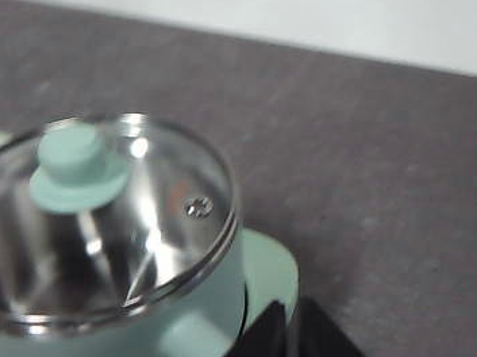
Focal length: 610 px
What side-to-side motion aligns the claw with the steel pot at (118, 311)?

left by 76mm

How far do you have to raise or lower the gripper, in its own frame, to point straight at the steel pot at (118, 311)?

down by 82mm

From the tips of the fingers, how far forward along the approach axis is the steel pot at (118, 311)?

126mm

